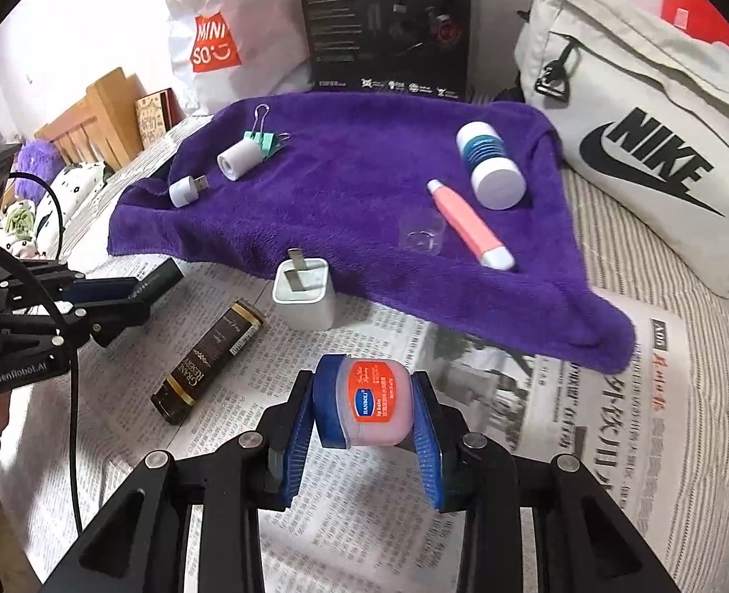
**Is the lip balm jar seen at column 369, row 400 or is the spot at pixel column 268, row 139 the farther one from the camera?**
spot at pixel column 268, row 139

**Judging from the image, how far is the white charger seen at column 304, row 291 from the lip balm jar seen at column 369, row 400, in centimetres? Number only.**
6.6

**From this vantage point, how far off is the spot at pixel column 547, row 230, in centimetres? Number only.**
16.3

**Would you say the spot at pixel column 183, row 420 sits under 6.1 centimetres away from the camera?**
No.

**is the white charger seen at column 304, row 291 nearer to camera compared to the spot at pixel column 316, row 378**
No.

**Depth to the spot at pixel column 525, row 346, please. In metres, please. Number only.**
0.146

